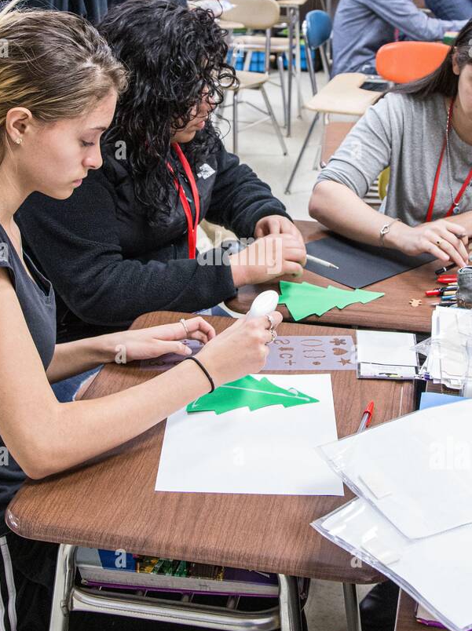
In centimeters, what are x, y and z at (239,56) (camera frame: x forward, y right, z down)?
(646, 2, -179)

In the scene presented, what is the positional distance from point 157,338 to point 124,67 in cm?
49

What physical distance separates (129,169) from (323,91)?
2153 millimetres

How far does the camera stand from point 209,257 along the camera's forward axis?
1.70m

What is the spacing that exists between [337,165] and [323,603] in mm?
912

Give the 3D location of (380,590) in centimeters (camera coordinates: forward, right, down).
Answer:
(189, 29, 55)

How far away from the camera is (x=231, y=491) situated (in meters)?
1.06

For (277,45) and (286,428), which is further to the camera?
(277,45)

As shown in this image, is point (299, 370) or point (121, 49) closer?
point (299, 370)

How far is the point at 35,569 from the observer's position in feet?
3.97

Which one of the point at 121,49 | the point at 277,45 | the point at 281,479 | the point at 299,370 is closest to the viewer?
the point at 281,479

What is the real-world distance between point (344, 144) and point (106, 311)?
2.36 feet

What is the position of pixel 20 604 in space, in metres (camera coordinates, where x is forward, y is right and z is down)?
(1.21, -0.27, 0.37)

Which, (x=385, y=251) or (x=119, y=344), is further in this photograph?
(x=385, y=251)

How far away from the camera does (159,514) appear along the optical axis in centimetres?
102

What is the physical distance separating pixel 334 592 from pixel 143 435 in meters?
0.98

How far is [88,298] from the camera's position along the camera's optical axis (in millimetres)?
1597

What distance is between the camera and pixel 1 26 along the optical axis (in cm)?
121

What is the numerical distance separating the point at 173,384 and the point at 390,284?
2.04ft

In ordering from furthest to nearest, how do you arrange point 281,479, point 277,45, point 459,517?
point 277,45 > point 281,479 > point 459,517

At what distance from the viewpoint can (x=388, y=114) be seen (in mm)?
2015

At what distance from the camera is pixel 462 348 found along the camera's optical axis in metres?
1.37

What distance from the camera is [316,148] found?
5.15m
